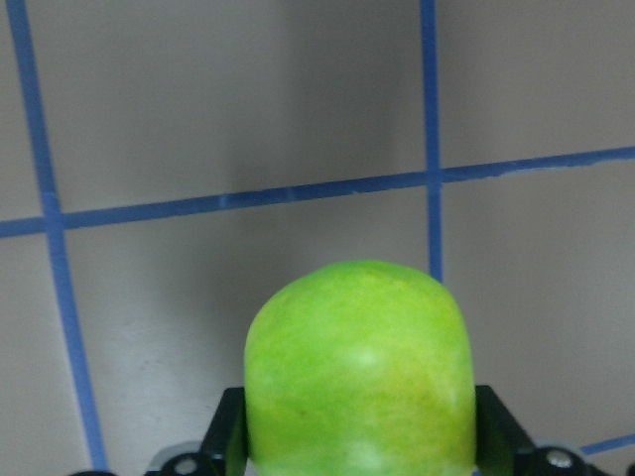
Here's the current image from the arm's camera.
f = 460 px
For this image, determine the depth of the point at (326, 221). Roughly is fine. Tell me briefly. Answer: Depth: 0.30m.
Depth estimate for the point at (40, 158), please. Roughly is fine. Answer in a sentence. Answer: The camera is 0.27m from the point at (40, 158).
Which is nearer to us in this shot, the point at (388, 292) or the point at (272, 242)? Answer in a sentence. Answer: It looks like the point at (388, 292) is nearer.
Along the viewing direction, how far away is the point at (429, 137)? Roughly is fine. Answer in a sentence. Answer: That's 0.31m.
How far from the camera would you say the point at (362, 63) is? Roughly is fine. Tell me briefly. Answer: 0.29m.
